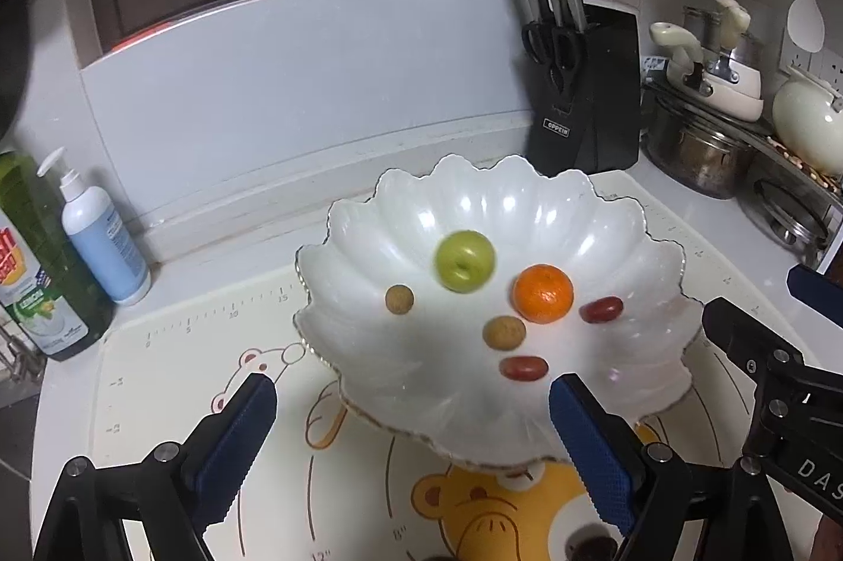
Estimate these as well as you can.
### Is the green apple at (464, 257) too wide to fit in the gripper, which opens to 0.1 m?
No

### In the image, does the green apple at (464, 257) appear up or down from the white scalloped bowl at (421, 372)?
up

